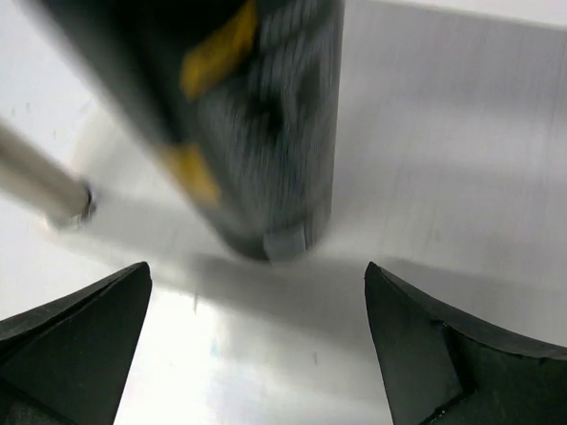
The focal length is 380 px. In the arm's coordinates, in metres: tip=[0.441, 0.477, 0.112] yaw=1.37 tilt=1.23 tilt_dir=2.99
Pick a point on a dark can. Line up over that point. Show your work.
Dark can: at (253, 125)
Where the gripper would land: (281, 306)
Offset right in the image ≈ 0.014 m, after correcting for the viewing angle (in raw pixels, the point is left of the landing spot)
Offset up in the image ≈ 0.013 m
Image right, in the arm's axes = (cos(yaw), sin(yaw)) = (cos(1.37), sin(1.37)) = (0.199, 0.980)
Image up, in the arm's axes = (-sin(yaw), cos(yaw)) = (-0.980, 0.199)
Move = offset right · image right + offset up · image up = 0.014 · (0.199, 0.980) + 0.013 · (-0.980, 0.199) = (-0.010, 0.016) m
New position = tip + move = (0.441, 0.477) + (-0.010, 0.016) = (0.431, 0.493) m
Distance to move = √((-0.010)² + 0.016²) = 0.019 m
Lined up before the move (within 0.02 m)? 0.019 < 0.02, so yes
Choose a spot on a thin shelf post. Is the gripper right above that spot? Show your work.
Thin shelf post: at (13, 172)
Where the gripper would land: (281, 306)
Offset right in the image ≈ -0.091 m
Offset up in the image ≈ 0.037 m
Image right, in the arm's axes = (cos(yaw), sin(yaw)) = (cos(1.37), sin(1.37)) = (0.199, 0.980)
Image up, in the arm's axes = (-sin(yaw), cos(yaw)) = (-0.980, 0.199)
Move = offset right · image right + offset up · image up = -0.091 · (0.199, 0.980) + 0.037 · (-0.980, 0.199) = (-0.054, -0.082) m
New position = tip + move = (0.441, 0.477) + (-0.054, -0.082) = (0.387, 0.395) m
Distance to move = √((-0.054)² + (-0.082)²) = 0.098 m
Lined up (within 0.02 m)? 0.098 ≥ 0.02, so no
